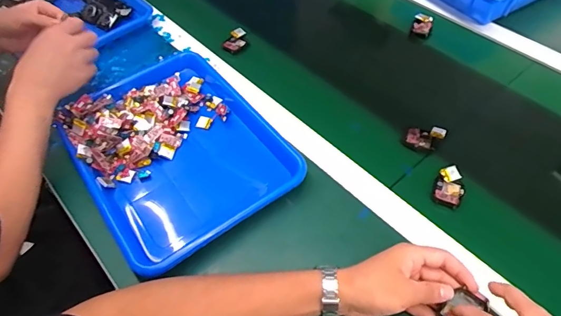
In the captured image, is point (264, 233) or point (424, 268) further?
point (264, 233)

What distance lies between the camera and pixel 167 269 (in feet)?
1.516

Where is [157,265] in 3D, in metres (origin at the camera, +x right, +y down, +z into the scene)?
(-0.138, 0.121, 0.457)

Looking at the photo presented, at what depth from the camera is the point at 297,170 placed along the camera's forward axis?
0.525 metres

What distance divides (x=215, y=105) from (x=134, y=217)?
0.699ft

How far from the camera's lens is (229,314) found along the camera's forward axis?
0.393 m

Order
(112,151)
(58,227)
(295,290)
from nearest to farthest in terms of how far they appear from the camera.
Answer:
(295,290)
(112,151)
(58,227)

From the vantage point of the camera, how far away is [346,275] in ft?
1.343

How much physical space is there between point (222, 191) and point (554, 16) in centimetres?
74.8

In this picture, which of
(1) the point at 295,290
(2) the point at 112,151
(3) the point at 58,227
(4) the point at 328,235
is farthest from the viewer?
(3) the point at 58,227

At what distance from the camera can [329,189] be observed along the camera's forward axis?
1.745 feet

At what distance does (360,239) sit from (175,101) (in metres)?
0.340

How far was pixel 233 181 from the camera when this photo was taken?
0.559 m

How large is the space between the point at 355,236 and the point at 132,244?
0.890ft

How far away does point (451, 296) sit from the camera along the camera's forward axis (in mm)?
409

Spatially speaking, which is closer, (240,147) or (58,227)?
(240,147)

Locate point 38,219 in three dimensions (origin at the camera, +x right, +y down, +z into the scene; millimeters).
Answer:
(-404, 102, 677)

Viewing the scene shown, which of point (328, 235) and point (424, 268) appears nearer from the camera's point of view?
point (424, 268)

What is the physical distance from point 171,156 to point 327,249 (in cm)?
25.5

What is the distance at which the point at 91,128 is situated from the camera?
574 millimetres

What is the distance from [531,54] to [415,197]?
0.353 meters

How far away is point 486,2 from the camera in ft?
2.353

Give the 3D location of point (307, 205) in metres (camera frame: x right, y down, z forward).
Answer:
(0.035, 0.062, 0.527)
